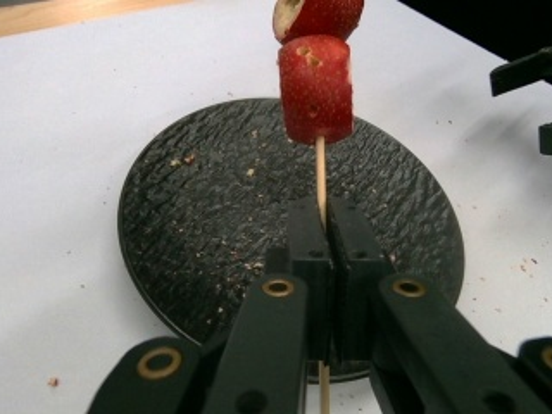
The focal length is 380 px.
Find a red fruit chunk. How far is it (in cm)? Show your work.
Pixel: (314, 56)
Endpoints: (312, 37), (318, 135)
Size in the image = √((318 - 312)² + (135 - 37)²) = 98 px
True size ≈ 2.5 cm
Distance from the camera = focal length · true size / size in the image = 380 · 2.5 / 98 = 9.7 cm
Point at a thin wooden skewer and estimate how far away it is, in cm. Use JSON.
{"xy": [321, 204], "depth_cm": 10.5}
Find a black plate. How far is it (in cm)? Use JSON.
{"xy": [218, 175], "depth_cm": 24.8}
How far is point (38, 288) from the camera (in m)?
0.19
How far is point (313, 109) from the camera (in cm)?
9.8
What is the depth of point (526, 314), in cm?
23.4
